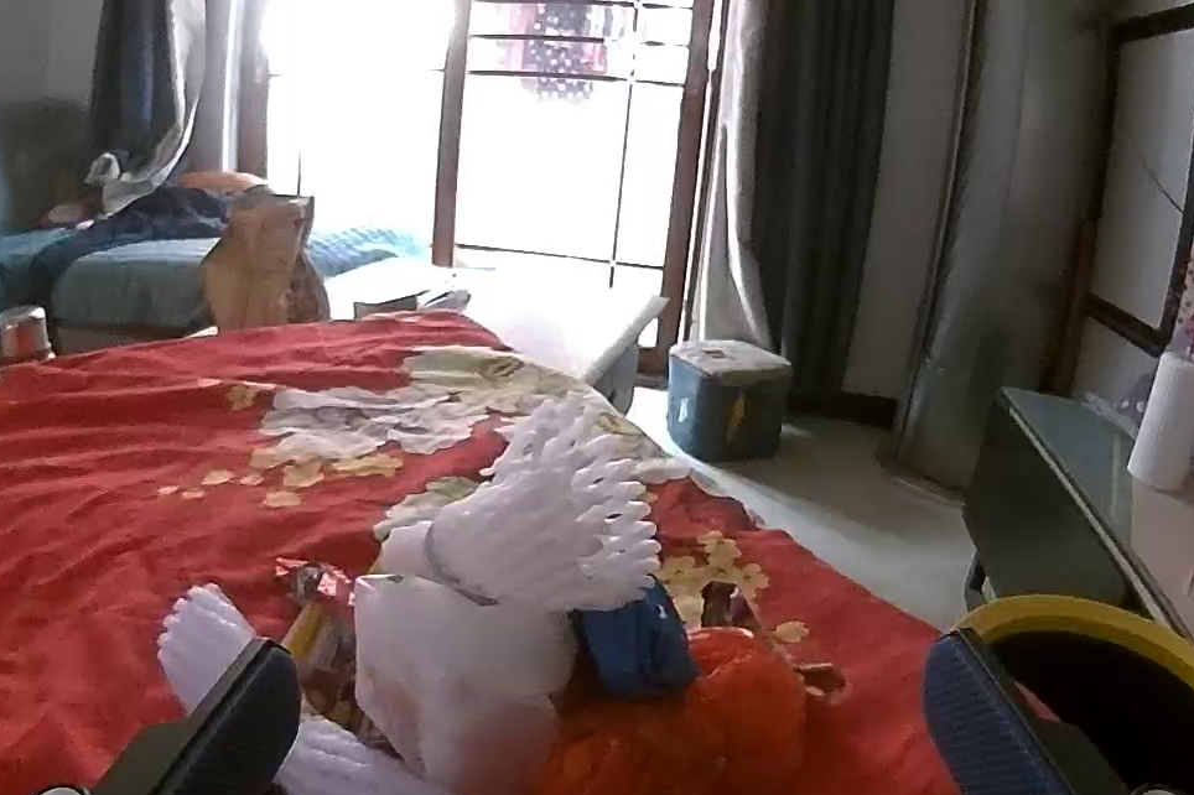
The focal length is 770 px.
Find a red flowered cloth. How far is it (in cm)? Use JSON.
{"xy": [22, 596], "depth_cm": 29.3}
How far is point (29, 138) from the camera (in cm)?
207.9
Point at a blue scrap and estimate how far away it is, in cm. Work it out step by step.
Location: (636, 639)
Endpoints: (591, 669), (684, 627)
Size in the image = √((684 - 591)² + (669 - 627)²) = 102 px
Real size ≈ 3.2 cm
Distance = focal length × real size / size in the image = 770 × 3.2 / 102 = 24.2 cm
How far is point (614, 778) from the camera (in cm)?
20.2
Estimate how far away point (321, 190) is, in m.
2.52
